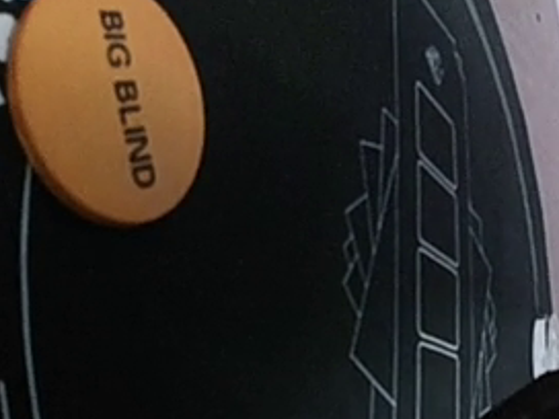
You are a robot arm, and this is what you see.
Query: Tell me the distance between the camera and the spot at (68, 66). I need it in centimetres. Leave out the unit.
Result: 11.5
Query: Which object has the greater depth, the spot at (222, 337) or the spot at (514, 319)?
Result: spot at (514, 319)
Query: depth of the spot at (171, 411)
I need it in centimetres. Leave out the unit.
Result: 12.9
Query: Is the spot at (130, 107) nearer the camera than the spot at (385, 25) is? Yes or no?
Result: Yes.
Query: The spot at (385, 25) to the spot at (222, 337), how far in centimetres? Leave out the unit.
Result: 15.5
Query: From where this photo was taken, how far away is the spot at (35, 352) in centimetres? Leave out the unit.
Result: 10.5
